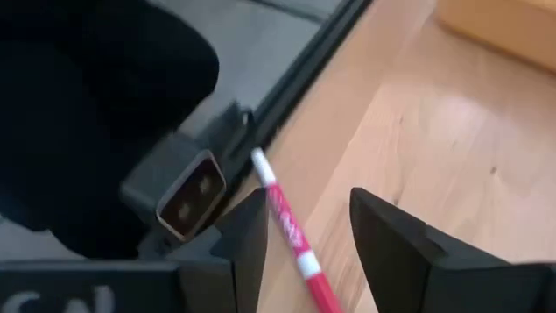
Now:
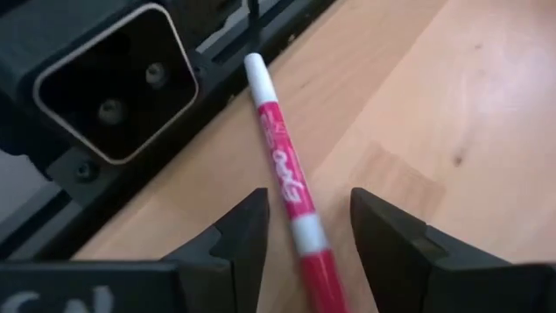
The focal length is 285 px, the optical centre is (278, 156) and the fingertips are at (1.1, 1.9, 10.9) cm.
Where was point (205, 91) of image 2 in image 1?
[227, 183]
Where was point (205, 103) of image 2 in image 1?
[228, 191]
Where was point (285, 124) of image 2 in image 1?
[285, 196]
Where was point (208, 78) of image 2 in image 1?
[228, 173]
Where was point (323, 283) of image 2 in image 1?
[321, 294]
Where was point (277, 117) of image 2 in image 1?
[279, 193]
